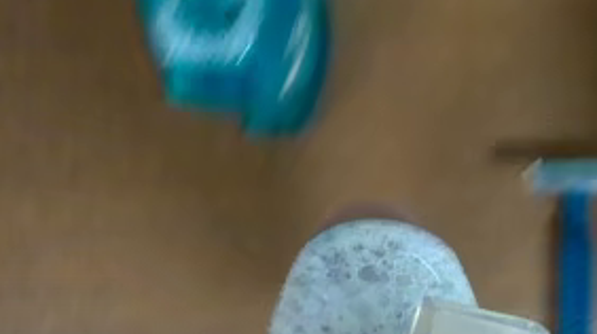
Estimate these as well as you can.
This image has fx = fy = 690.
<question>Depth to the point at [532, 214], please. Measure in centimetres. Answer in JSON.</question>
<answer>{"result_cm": 27.5}</answer>
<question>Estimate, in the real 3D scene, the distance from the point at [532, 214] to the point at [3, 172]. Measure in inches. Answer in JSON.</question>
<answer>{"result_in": 8.6}</answer>
